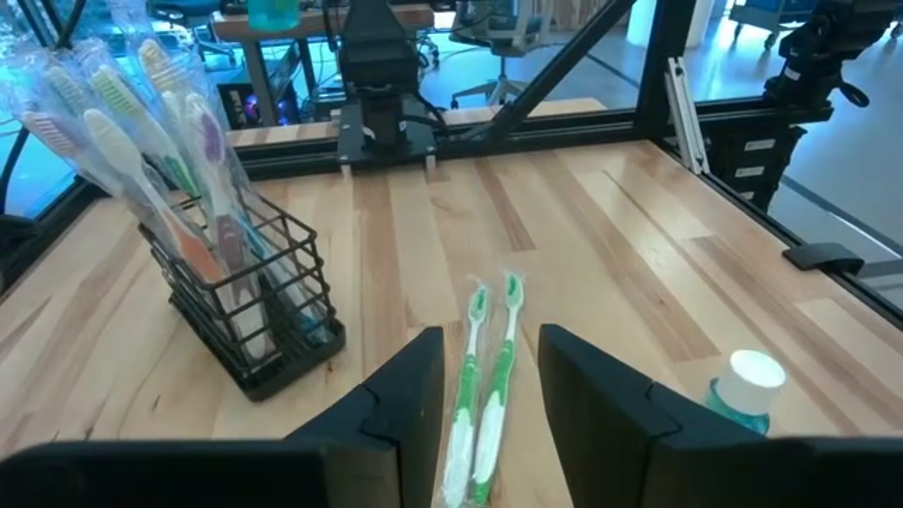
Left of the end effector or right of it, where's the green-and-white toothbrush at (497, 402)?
Right, that's it.
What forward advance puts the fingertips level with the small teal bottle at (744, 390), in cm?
Roughly 7.5 centimeters.
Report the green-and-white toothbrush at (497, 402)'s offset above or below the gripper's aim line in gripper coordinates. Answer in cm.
Shift 12.9 centimeters down.
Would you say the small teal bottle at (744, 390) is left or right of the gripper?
Easy: right.
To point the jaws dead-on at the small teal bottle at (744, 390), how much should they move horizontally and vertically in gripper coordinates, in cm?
The gripper should go 12.0 centimeters right and 6.9 centimeters down.
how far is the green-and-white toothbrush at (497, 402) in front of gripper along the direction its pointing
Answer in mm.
About 144 millimeters.
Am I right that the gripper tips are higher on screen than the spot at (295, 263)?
No.
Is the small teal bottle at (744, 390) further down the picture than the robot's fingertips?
Yes.
